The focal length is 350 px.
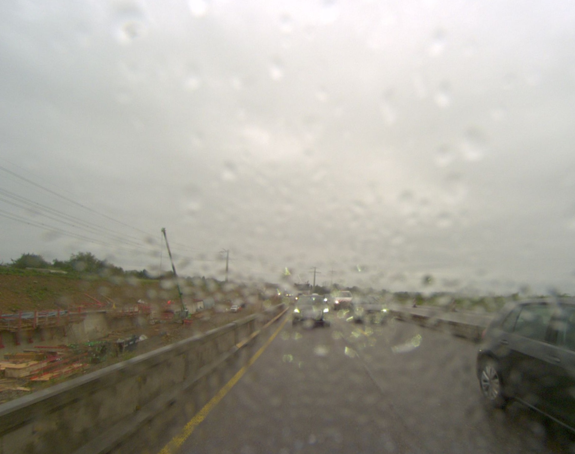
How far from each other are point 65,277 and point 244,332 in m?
66.6

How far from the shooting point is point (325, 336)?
42.0 ft

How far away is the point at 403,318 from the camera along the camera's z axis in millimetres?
19085

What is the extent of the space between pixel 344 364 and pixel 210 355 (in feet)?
10.1

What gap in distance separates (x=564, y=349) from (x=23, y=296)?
196ft

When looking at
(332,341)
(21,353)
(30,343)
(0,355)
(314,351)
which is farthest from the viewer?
(30,343)

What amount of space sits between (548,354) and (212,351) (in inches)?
217

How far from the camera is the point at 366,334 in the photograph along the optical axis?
13202 millimetres

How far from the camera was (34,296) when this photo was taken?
50206 mm

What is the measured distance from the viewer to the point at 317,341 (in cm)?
1146

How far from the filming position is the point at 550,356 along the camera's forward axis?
3.52 m

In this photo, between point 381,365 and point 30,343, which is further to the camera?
point 30,343

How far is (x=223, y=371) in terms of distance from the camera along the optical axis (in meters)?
7.30

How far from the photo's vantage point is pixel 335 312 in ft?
91.0

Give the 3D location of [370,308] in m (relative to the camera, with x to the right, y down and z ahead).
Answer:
(4.43, 4.22, 17.76)

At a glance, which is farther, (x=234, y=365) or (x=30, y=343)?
(x=30, y=343)

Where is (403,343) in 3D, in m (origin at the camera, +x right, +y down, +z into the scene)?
(3.82, 3.73, 10.71)

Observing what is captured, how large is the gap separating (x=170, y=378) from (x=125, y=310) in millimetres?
63840

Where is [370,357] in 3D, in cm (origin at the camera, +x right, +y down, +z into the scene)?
(216, 330, 838)

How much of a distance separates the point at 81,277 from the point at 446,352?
244 ft

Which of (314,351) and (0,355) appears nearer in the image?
(314,351)

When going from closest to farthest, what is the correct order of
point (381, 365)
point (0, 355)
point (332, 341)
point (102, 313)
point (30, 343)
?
point (381, 365) < point (332, 341) < point (0, 355) < point (30, 343) < point (102, 313)

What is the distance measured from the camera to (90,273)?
8125 centimetres
